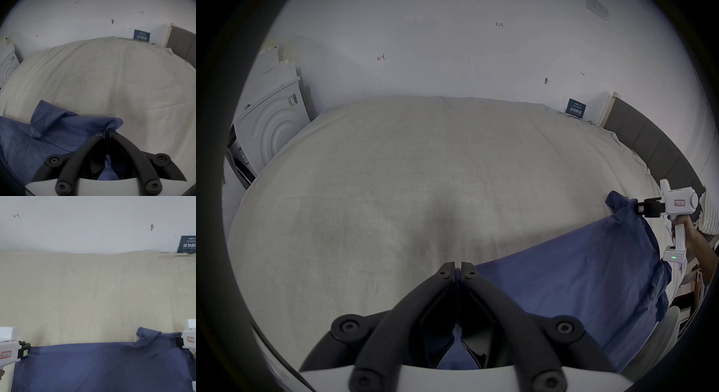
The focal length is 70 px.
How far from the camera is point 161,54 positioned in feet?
0.933

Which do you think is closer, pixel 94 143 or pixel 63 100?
pixel 94 143

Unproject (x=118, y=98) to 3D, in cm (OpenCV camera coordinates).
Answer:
(4.5, 0.1, 16.1)

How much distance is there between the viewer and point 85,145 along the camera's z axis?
0.065 m

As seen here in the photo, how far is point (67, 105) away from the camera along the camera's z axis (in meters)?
0.169

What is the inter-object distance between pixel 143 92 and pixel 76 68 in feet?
0.743

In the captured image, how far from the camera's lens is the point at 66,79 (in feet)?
0.730

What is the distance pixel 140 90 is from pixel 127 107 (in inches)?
2.29

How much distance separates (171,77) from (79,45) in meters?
0.572

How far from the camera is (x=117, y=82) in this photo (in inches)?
7.34

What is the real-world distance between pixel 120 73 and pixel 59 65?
0.262 meters

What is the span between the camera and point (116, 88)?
177mm

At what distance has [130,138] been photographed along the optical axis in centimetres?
11.3

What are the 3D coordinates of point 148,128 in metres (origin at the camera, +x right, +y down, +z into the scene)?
(0.098, 0.061, 0.115)

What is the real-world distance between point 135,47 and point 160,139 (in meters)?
0.458

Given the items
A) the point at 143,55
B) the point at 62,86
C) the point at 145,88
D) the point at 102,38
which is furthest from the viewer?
the point at 102,38

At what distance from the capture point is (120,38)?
534mm

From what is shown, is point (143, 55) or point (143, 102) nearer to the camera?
point (143, 102)

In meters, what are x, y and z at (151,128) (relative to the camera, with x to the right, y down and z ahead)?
(0.103, 0.063, 0.113)

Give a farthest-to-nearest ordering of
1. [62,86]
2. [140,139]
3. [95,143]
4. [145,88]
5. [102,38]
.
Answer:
[102,38] > [62,86] > [145,88] > [140,139] > [95,143]

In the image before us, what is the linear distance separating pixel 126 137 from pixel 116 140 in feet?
0.199

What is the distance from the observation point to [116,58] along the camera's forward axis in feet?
0.859

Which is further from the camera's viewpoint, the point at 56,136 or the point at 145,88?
the point at 145,88
